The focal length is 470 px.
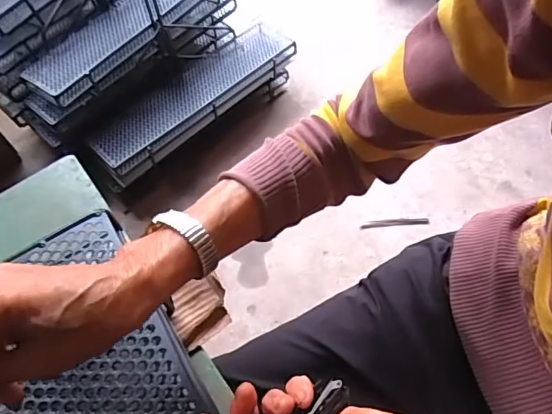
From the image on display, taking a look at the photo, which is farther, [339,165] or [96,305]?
[339,165]

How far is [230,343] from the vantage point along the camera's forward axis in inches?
42.24

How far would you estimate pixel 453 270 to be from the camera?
475mm

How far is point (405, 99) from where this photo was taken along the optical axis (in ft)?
1.023

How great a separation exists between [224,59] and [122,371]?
3.715ft

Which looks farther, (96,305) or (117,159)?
(117,159)

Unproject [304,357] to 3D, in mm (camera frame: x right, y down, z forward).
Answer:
(31, 165, 521)

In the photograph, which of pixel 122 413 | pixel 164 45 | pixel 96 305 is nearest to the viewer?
pixel 96 305

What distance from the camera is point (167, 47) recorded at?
1.252 metres

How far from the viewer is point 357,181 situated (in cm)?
41.3

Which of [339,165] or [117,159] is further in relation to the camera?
[117,159]

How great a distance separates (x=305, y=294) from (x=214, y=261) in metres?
0.805

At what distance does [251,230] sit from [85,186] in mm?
302

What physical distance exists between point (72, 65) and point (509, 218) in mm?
1041

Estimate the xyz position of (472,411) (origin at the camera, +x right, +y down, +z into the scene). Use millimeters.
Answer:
(177, 184, 427)

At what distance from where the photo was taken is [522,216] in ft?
1.381

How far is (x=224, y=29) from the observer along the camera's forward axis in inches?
54.18

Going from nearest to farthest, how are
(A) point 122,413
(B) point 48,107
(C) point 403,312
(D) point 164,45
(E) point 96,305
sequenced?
(E) point 96,305 → (A) point 122,413 → (C) point 403,312 → (B) point 48,107 → (D) point 164,45

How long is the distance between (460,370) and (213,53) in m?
1.148

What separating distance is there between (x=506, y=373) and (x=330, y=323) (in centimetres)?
18.7

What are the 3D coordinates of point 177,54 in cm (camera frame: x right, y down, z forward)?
(-26.8, -41.4, 128.6)

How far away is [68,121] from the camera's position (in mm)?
1141

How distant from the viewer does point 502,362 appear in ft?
1.343
